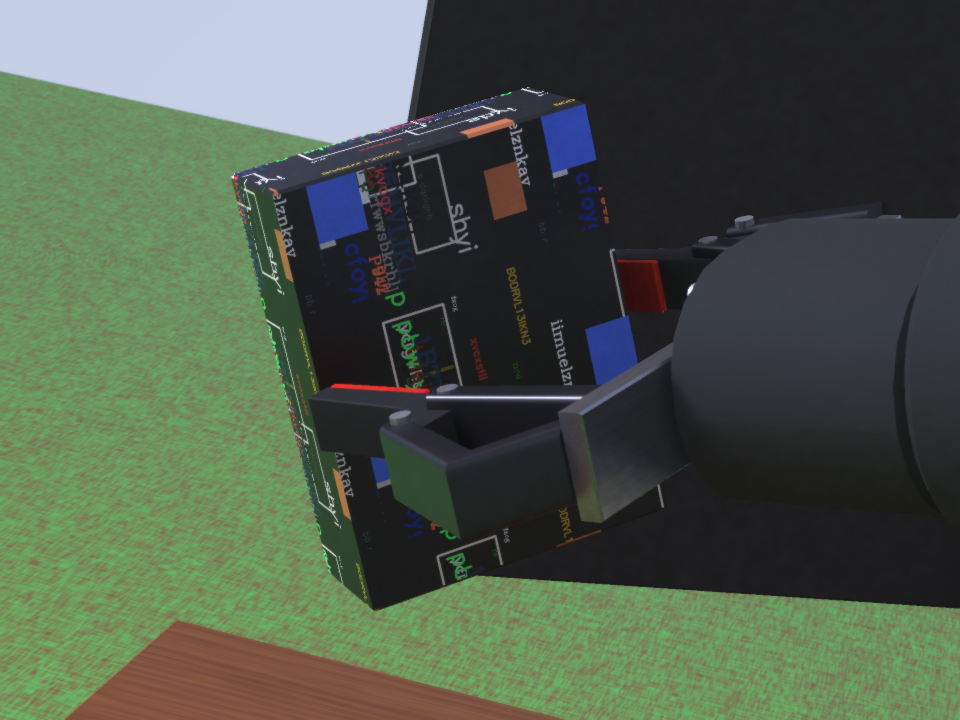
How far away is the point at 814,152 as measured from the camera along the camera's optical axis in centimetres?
82.6

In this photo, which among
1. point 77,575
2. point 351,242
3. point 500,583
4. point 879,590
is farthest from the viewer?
point 500,583

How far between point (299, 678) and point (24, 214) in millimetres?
3483

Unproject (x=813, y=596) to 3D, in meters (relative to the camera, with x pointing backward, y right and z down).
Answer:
(-0.874, 0.113, 0.080)

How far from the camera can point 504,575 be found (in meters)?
0.841

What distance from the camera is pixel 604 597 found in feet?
10.135

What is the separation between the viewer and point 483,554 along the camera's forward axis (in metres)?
0.593

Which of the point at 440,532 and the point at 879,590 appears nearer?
the point at 440,532

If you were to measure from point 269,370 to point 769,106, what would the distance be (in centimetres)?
300.4

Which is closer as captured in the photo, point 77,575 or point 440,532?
point 440,532

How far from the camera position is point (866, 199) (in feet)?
2.744

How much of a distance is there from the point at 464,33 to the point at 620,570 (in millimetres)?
188

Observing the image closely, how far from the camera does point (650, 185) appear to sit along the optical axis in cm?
81.5

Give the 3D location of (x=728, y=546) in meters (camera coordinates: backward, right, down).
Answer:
(-0.860, 0.083, 0.062)

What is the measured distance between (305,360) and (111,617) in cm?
222.7

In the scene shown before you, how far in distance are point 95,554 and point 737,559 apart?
84.19 inches

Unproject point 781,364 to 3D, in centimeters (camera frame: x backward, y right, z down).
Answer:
(-49.7, 5.8, 0.1)

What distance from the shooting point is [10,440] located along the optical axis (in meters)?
3.272

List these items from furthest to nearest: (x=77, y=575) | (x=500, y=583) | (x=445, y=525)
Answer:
(x=500, y=583) → (x=77, y=575) → (x=445, y=525)

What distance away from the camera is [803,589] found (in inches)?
34.35

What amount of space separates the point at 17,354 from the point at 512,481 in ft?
10.553

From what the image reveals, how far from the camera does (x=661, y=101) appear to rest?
807 mm

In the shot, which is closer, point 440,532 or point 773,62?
point 440,532
